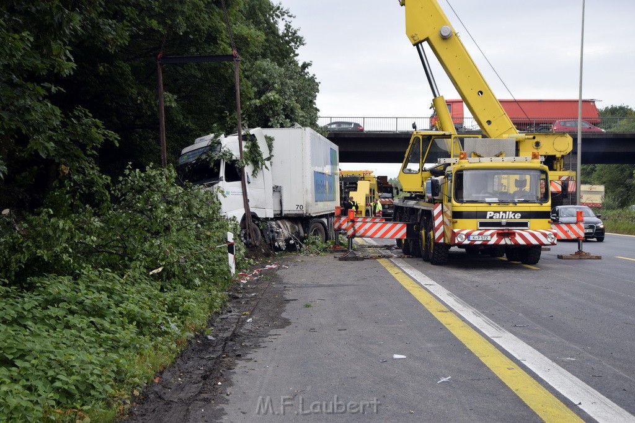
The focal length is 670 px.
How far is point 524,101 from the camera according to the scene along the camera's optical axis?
182ft

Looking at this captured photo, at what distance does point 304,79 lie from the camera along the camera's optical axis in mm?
39969

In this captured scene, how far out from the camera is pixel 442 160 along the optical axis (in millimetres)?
16000

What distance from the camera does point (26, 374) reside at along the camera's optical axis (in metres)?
4.93

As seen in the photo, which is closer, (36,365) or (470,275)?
(36,365)

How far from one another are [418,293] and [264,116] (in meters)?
15.9

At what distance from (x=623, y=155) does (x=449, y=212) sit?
1584 inches

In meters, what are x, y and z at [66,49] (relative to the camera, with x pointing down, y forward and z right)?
(-2.43, 10.09, -3.77)

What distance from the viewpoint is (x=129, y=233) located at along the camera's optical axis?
9.95 meters

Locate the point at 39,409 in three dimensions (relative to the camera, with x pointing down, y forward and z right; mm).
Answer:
(1298, 4410, -1821)

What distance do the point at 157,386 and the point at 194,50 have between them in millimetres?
15157

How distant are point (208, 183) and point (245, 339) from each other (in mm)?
9765

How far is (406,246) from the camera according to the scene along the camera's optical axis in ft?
62.1

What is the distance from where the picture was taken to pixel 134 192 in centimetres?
1134

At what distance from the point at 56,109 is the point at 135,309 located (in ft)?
14.0

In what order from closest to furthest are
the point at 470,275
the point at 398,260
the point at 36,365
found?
the point at 36,365
the point at 470,275
the point at 398,260

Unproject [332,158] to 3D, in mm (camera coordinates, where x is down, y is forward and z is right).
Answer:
(-2026, 25531, 577)

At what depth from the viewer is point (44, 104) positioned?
31.7 feet

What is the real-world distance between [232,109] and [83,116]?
33.0 feet

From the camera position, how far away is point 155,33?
18234mm

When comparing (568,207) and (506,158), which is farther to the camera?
(568,207)

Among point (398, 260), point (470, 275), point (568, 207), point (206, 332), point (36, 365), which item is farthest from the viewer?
point (568, 207)

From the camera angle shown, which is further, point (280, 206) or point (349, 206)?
point (349, 206)
